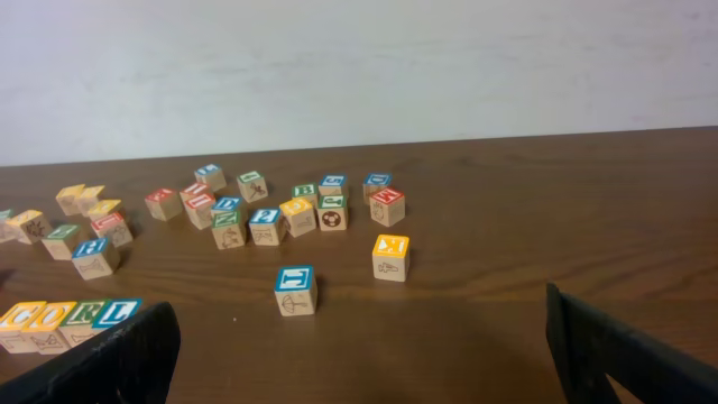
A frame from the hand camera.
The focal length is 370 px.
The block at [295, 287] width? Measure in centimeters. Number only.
3.4
